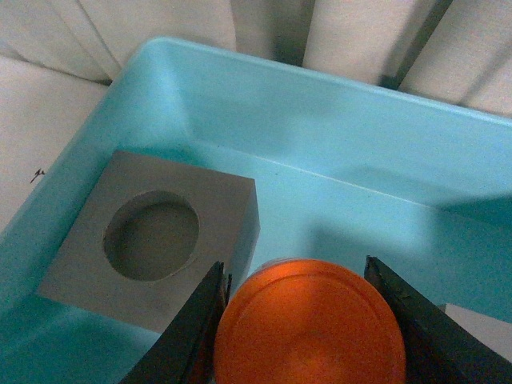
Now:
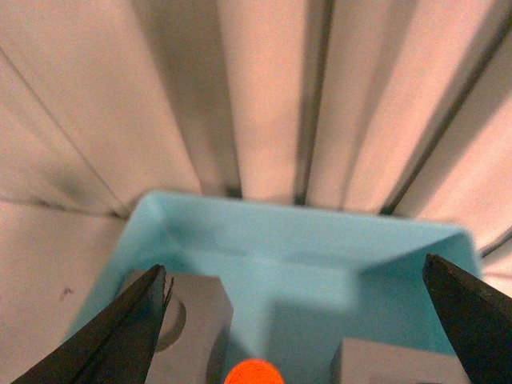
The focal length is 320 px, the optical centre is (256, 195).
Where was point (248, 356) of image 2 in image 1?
hidden
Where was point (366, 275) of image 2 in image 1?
[449, 213]
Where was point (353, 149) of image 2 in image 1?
out of view
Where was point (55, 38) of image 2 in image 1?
out of view
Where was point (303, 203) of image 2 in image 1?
[396, 87]
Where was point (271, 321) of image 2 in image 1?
[308, 251]
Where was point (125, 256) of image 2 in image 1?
[111, 128]
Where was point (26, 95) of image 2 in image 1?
out of view
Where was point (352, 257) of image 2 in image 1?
[442, 182]
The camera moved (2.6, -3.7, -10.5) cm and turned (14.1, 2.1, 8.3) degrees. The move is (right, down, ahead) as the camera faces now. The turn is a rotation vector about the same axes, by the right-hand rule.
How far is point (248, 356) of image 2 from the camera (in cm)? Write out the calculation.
In image 1: hidden, so can't triangulate
Estimated depth ≈ 31.5 cm
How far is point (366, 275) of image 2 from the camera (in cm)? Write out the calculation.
In image 1: (449, 213)
Lens distortion: small
Corrected for the turn = (449, 213) rotated by (-14.1, -2.1, -8.3) degrees = (446, 265)
Shift in x = 446 - 366 = 80 px
Pixels from centre = 446 - 256 = 190 px
Depth = (focal length * move right - pixels from centre * move ahead) / shift = (320 * 2.6 - 190 * (-10.5)) / 80 = (832 - (-1995)) / 80 = 2827 / 80 = 35.3 cm
